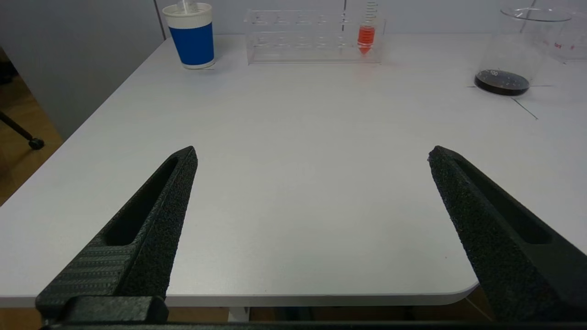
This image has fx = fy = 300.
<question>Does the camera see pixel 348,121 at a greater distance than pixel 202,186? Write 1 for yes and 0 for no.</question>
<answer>1</answer>
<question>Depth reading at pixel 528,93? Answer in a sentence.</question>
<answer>It's about 43.7 centimetres away.</answer>
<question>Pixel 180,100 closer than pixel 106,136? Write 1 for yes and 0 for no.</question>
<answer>0</answer>
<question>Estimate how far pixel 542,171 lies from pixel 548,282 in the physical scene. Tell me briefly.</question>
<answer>About 32.5 centimetres, straight-line.</answer>
